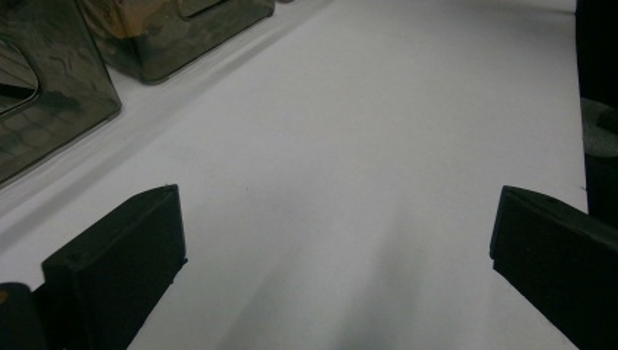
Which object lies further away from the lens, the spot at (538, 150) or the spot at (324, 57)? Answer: the spot at (324, 57)
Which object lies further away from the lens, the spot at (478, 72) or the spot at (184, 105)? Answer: the spot at (478, 72)
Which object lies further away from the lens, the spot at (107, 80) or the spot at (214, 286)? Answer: the spot at (107, 80)
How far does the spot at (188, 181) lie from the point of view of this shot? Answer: about 0.164 m
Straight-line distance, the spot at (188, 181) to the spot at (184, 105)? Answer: about 0.063 m
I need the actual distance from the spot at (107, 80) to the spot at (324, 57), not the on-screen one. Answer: about 0.153 m
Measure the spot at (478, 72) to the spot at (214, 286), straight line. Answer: about 0.257 m
